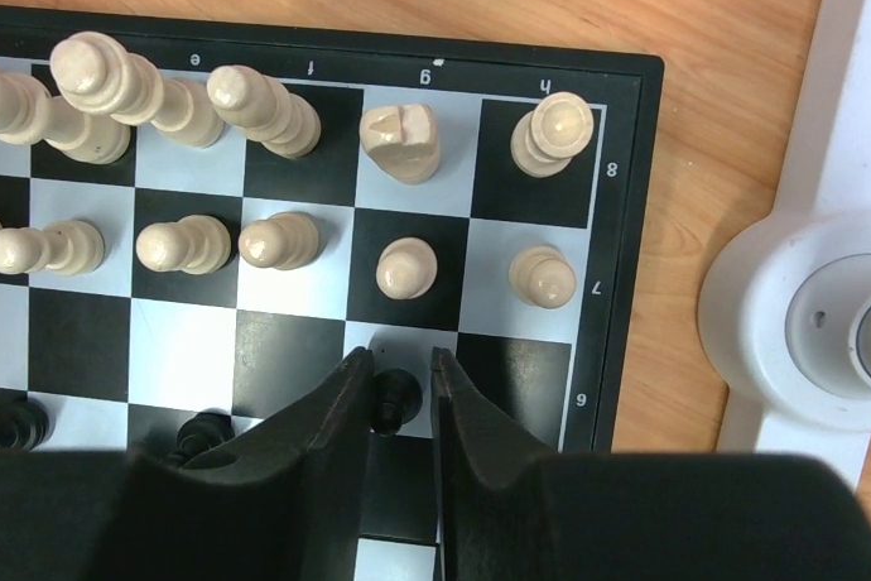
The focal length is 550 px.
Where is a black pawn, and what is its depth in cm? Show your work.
Position in the image: (399, 398)
Endpoints: (394, 433), (400, 369)
Span in the image = √((400 − 394)² + (433 − 369)²) = 64 px
True span ≈ 1.8 cm
Distance from the camera = focal length × true span ÷ span in the image = 550 × 1.8 ÷ 64 = 15.5 cm
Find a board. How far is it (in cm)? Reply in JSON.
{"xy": [135, 347], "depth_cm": 15.8}
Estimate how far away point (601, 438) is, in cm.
15.3
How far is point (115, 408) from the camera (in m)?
0.16
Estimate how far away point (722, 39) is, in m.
0.15
